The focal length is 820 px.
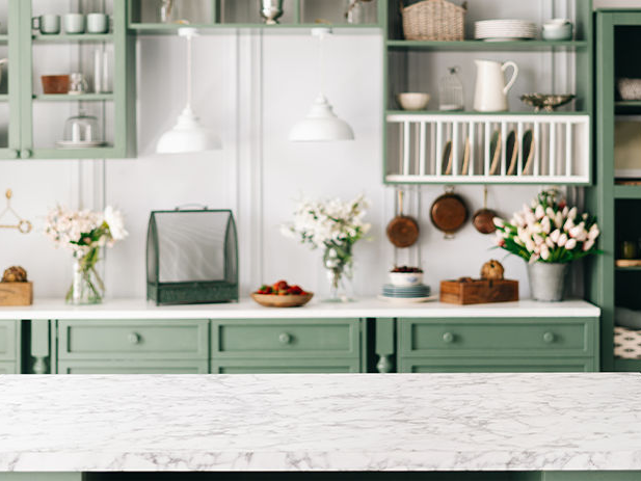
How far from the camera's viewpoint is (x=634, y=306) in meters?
4.40

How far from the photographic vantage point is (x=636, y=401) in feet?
6.83

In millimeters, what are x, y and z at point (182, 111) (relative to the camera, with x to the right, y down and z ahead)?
(-739, -689, 4355)

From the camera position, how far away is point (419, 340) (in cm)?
386

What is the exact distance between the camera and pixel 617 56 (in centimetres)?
431

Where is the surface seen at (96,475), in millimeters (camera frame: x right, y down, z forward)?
(-502, 525, 1822)

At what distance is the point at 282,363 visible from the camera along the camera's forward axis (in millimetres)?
3853

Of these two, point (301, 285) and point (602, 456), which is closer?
point (602, 456)

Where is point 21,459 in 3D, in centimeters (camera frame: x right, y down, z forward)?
(-61, 45, 166)

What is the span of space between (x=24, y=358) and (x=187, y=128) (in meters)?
1.34

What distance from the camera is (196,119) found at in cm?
394

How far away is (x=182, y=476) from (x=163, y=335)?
6.25 ft

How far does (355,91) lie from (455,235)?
947mm

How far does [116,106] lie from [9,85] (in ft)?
1.75

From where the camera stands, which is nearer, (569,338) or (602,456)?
(602,456)

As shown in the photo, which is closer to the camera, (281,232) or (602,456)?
(602,456)

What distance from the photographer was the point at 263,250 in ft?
14.5

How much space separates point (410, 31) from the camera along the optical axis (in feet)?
13.5

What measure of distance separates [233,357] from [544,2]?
2502mm

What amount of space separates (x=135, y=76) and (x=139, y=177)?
532 millimetres

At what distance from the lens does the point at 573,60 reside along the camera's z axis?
437 cm
